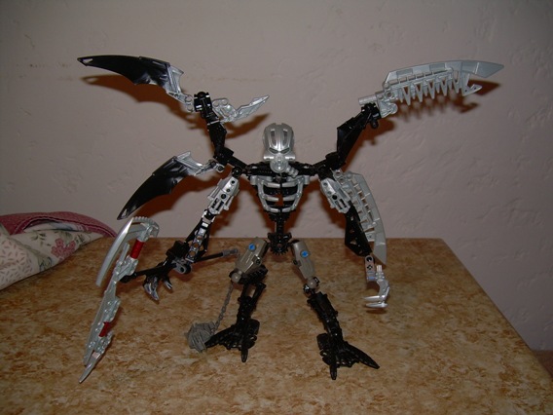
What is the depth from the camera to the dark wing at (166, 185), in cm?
55.7
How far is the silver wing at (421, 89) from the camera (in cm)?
55.5
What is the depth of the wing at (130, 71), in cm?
55.0
